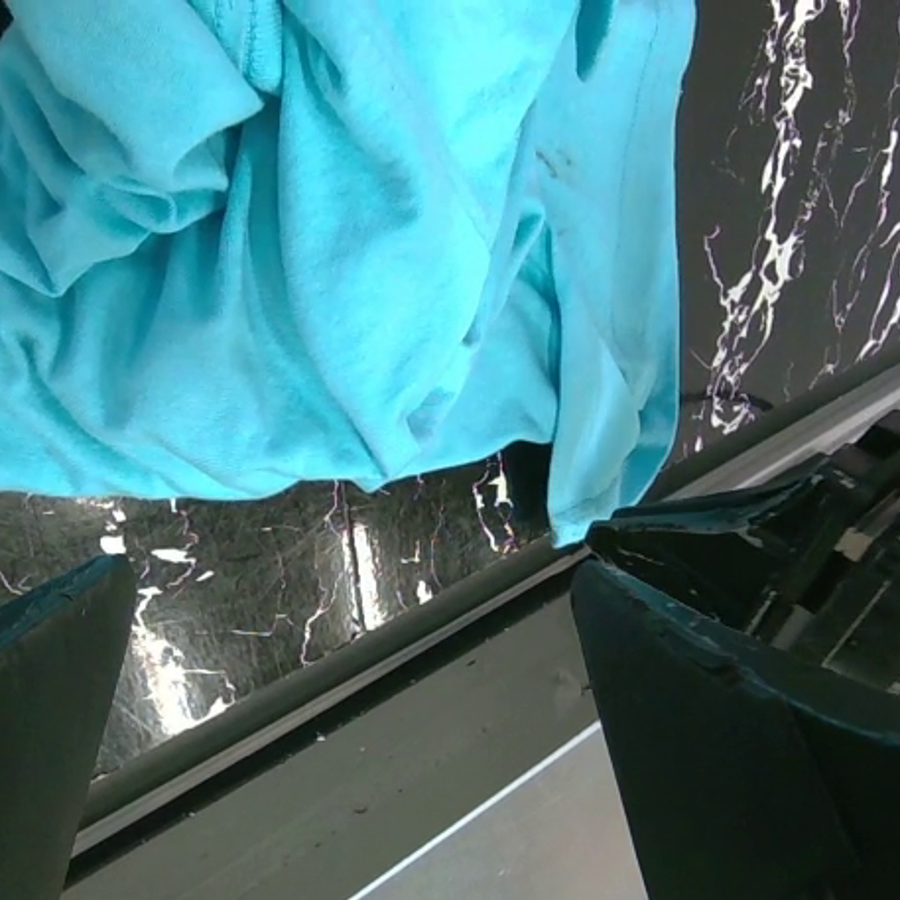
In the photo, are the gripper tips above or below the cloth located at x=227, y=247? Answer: below
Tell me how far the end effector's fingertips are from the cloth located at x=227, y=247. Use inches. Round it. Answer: approximately 3 inches
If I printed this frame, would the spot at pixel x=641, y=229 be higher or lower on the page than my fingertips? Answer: higher
